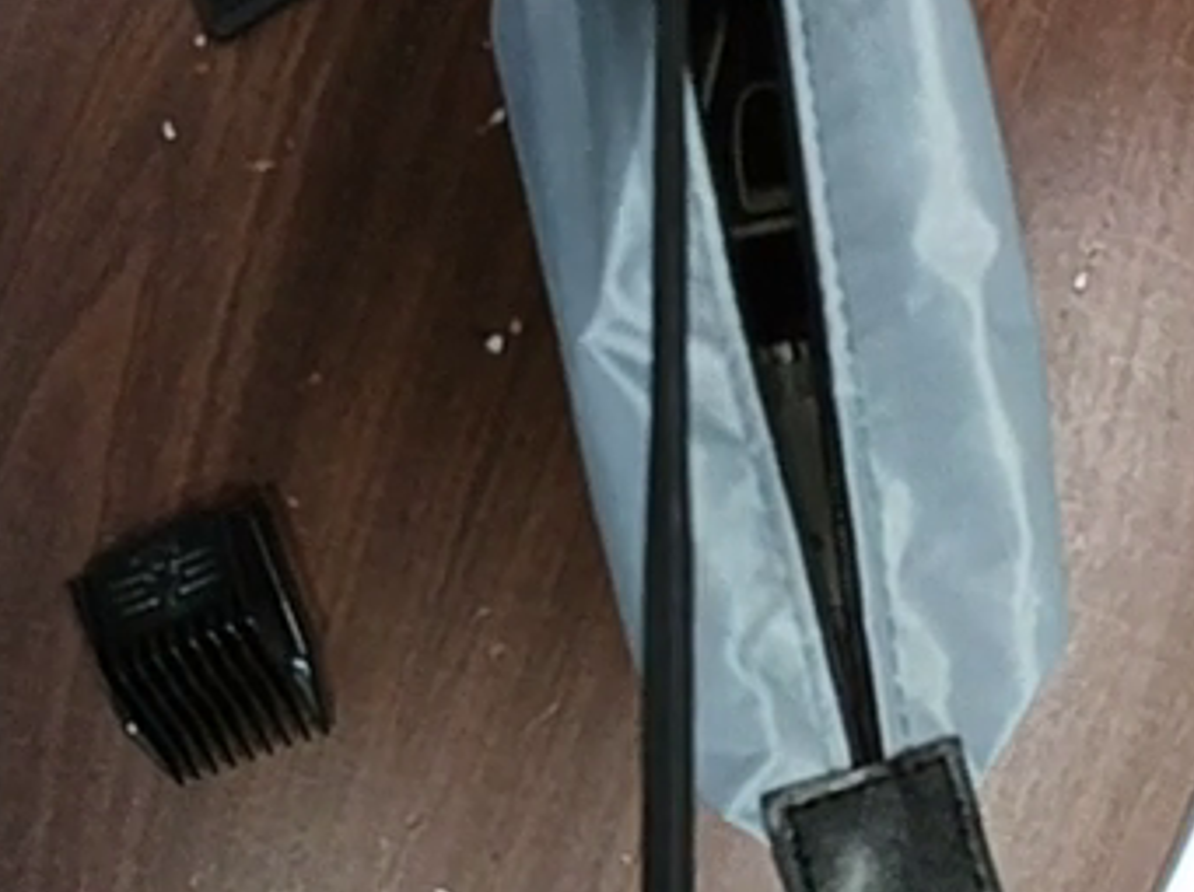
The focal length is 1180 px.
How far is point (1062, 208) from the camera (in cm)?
24.5
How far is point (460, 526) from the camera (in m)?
0.245
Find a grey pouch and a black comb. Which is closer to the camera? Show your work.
Grey pouch: at (880, 543), depth ~ 15.6 cm
Black comb: at (187, 606), depth ~ 23.5 cm
Comparison: 15.6 < 23.5
Answer: grey pouch
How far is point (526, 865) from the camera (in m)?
0.247
